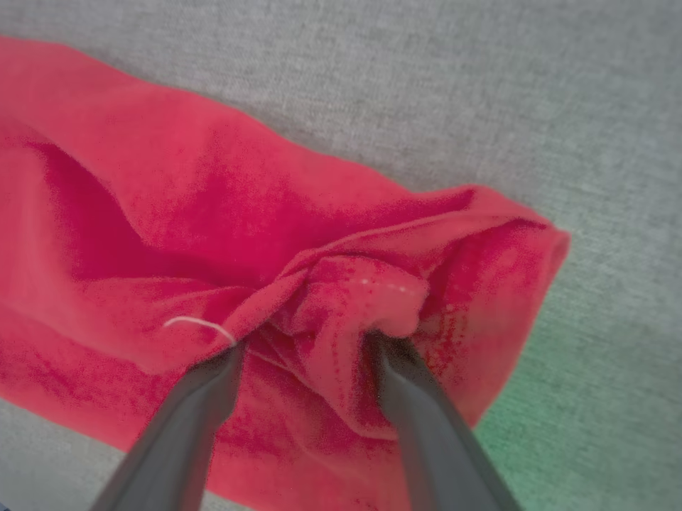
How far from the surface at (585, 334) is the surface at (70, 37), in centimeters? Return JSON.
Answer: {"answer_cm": 18.6}
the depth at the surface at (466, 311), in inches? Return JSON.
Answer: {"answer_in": 3.7}
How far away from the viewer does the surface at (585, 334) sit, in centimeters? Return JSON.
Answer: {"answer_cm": 9.6}
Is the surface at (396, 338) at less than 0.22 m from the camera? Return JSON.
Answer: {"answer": true}
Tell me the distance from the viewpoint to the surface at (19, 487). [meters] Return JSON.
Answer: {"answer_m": 0.131}
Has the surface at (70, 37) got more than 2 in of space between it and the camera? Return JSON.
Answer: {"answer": true}
